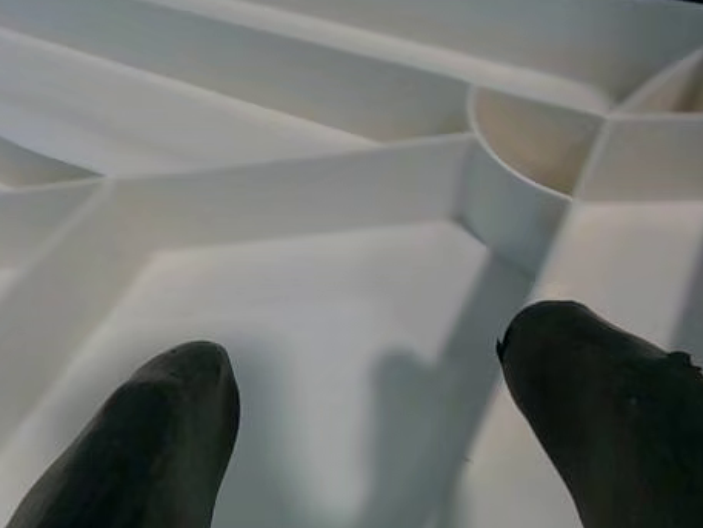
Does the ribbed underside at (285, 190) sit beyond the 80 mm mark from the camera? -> yes
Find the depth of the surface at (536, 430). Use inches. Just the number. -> 3.9
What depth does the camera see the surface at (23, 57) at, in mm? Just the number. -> 241
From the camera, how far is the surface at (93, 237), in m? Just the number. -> 0.174
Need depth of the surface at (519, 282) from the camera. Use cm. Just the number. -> 17.4
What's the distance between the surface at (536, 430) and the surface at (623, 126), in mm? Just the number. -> 102
